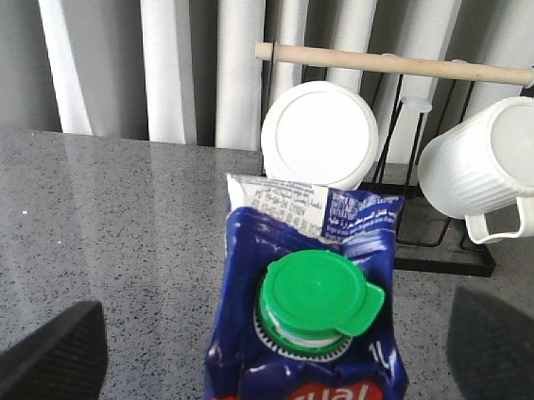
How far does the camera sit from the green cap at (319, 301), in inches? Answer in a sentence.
The distance between the lens and the green cap at (319, 301) is 5 in.
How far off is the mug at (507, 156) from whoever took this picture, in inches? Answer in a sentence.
In camera coordinates, the mug at (507, 156) has a depth of 13 in.
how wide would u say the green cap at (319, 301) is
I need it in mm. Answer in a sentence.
To fit around the green cap at (319, 301), the fingers should spread 33 mm.
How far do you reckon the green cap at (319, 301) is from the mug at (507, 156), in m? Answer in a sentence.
The distance of the green cap at (319, 301) from the mug at (507, 156) is about 0.26 m.
